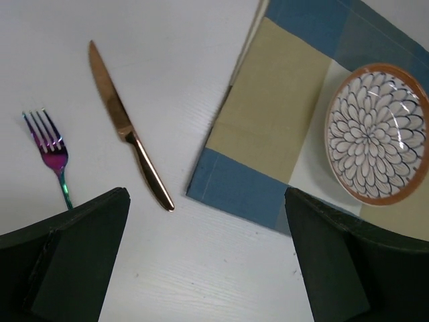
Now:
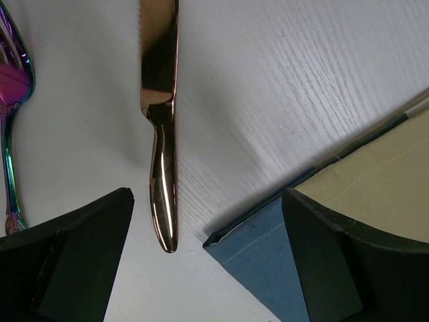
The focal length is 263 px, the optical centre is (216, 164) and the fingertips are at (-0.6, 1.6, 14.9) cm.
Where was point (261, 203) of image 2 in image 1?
[198, 155]
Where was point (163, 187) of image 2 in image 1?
[152, 172]
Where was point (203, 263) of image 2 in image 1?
[193, 209]
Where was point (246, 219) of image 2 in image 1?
[197, 165]
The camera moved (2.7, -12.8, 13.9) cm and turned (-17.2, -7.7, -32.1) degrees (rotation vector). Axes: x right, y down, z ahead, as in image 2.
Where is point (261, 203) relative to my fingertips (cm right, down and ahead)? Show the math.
In image 1: (198, 155)
Lens distortion: small
Corrected for the turn = (198, 155) rotated by (17.2, 7.7, 32.1) degrees = (262, 78)
Shift in y = 78 - 203 = -125 px
Pixels from centre = 78 - 164 = -86 px
Depth = (focal length * move down - pixels from centre * move ahead) / shift = (263 * (-12.8) - (-86) * 13.9) / (-125) = (-3366.4 - (-1195.4)) / (-125) = -2171 / (-125) = 17.4 cm
Right of the camera = (x - centre x) * depth / focal length = (261 - 216) * 17.4 / 263 = 3.0 cm
Down from the camera = (y - centre y) * depth / focal length = (203 - 164) * 17.4 / 263 = 2.6 cm
Offset = (right, down, depth) - fingertips = (3.0, 2.6, 17.4) - (-0.6, 1.6, 14.9) = (3.6, 1.0, 2.5) cm
Between the fingers? no
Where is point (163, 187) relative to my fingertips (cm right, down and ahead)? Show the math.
In image 1: (152, 172)
Lens distortion: small
Corrected for the turn = (152, 172) rotated by (17.2, 7.7, 32.1) degrees = (212, 69)
Shift in y = 69 - 187 = -118 px
Pixels from centre = 69 - 164 = -95 px
Depth = (focal length * move down - pixels from centre * move ahead) / shift = (263 * (-12.8) - (-95) * 13.9) / (-118) = (-3366.4 - (-1320.5)) / (-118) = -2045.9 / (-118) = 17.3 cm
Right of the camera = (x - centre x) * depth / focal length = (163 - 216) * 17.3 / 263 = -3.5 cm
Down from the camera = (y - centre y) * depth / focal length = (187 - 164) * 17.3 / 263 = 1.5 cm
Offset = (right, down, depth) - fingertips = (-3.5, 1.5, 17.3) - (-0.6, 1.6, 14.9) = (-2.9, -0.1, 2.4) cm
Between the fingers? no
